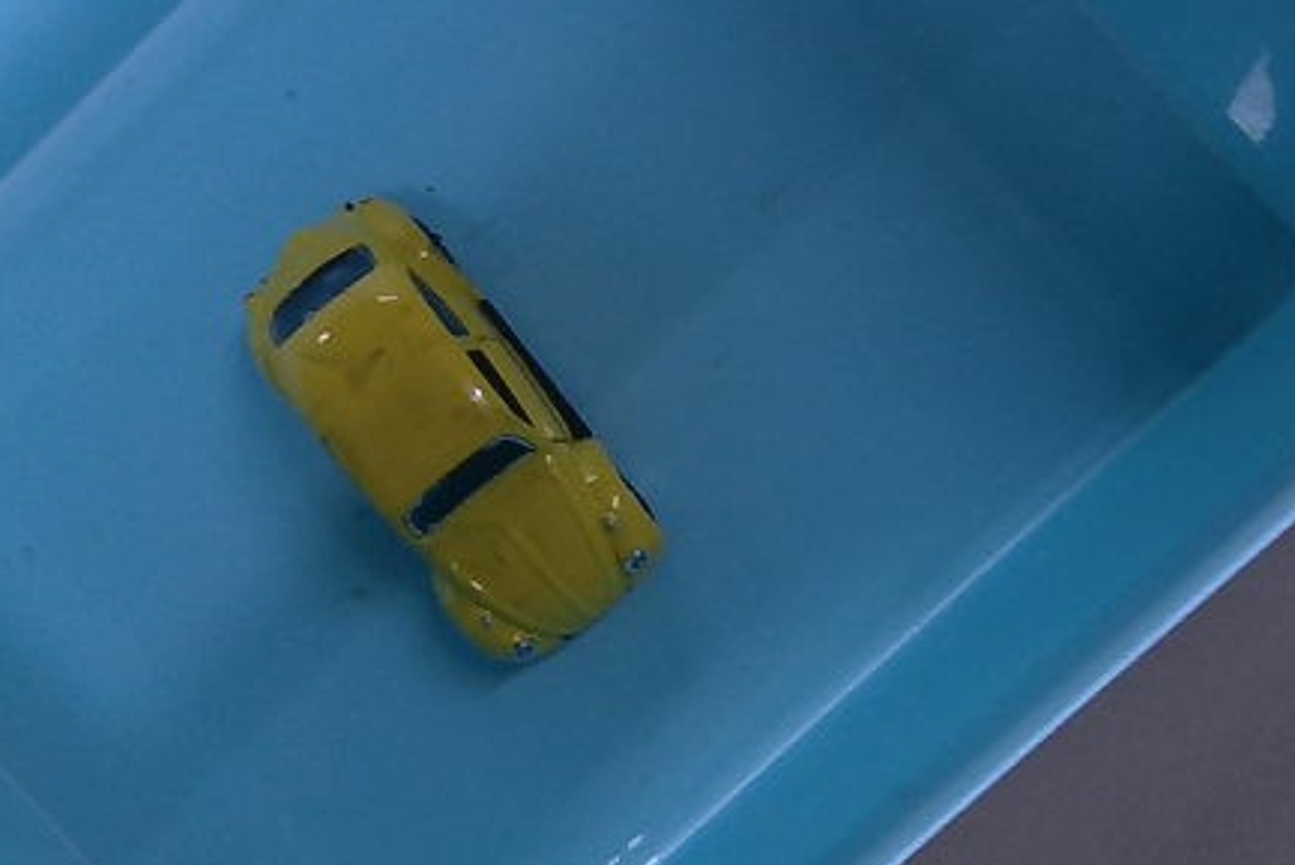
(1) Not the length, the width: how wide is the car near (411, 375) (inches)? Number only.
Solution: 1.9
(2) From the image, estimate how long the car near (411, 375) really is. I need it in inches. Number only.
Solution: 4.2
